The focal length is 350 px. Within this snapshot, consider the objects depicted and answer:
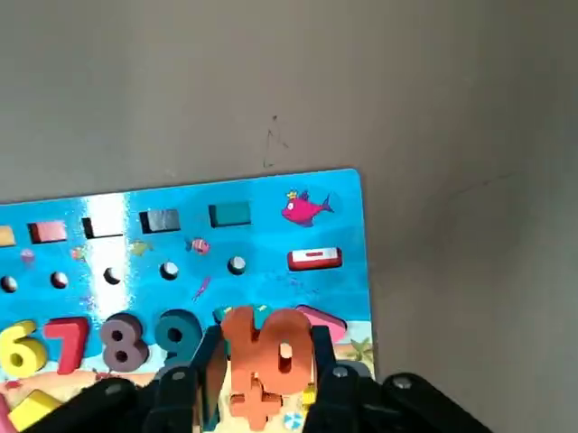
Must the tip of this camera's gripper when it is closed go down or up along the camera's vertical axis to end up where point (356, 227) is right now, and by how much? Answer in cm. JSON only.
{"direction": "up", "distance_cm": 4.9}

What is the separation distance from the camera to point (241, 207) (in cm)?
21.1

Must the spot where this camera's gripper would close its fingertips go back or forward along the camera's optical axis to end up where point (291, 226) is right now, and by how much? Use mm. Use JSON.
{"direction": "forward", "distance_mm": 55}

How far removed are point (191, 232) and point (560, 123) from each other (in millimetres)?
224

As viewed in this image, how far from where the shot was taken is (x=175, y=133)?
210mm

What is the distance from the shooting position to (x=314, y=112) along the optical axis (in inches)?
8.02

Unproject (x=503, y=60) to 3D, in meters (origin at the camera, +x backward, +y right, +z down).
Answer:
(-0.193, 0.119, -0.088)

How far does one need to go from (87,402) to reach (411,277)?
17.9 cm

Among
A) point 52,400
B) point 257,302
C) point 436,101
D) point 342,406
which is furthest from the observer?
point 52,400

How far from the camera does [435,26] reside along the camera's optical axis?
192 mm

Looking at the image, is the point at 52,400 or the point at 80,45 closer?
the point at 80,45

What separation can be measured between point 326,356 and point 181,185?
0.463ft

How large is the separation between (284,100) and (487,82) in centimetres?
11.5

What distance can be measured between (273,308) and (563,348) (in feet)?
0.604

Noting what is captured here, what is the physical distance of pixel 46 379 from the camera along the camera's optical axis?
23.9 cm

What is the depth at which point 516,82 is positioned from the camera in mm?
195

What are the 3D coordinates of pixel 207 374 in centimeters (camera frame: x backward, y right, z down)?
(-11.6, -2.8, 5.2)

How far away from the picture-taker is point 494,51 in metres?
0.193

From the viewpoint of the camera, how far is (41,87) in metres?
0.210

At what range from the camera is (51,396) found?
24.2 cm

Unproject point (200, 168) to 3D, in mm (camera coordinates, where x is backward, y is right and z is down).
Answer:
(-213, -55, -30)

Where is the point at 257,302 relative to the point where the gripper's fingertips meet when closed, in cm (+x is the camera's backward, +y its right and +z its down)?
(-6.4, -1.2, -0.1)

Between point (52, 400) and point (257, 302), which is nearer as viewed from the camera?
point (257, 302)

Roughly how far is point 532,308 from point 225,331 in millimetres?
191

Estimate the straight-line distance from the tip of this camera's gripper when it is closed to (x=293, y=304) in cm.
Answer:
6.4

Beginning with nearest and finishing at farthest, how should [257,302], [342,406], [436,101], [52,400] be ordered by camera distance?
[342,406], [436,101], [257,302], [52,400]

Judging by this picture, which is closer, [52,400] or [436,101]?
[436,101]
